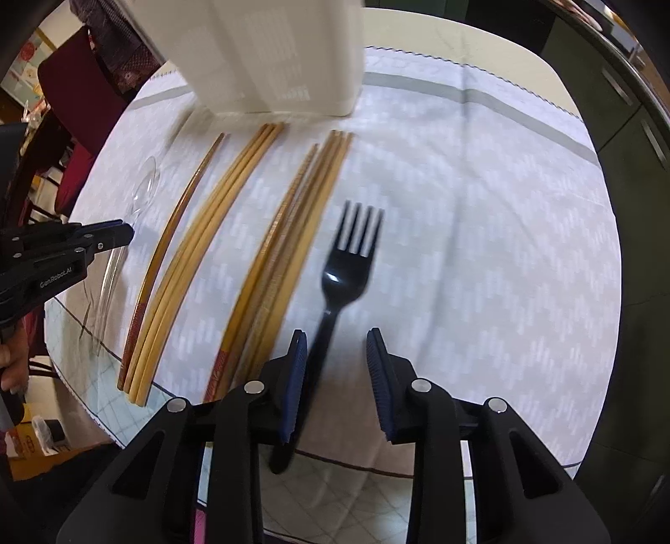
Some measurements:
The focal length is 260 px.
(1) Guess how far point (383, 76) is from the lens.
A. 6.7 inches
B. 13.7 inches
C. 3.3 inches
Solution: A.
(2) From the camera, how far is the black fork located at (351, 268)?
A. 8.4 inches
B. 5.6 inches
C. 19.1 inches
D. 12.7 inches
Solution: B.
(3) Measure the black fork located at (351, 268) to point (122, 238), straight line.
A. 7.2 inches
B. 14.7 inches
C. 3.5 inches
D. 29.9 inches
Solution: A.
(4) What's the spatial distance between point (163, 256) and point (498, 121)?
A. 11.2 inches
B. 22.6 inches
Solution: A.
(5) depth of point (498, 121)
A. 3.9 inches
B. 1.6 inches
C. 5.9 inches
D. 2.5 inches
Solution: C.
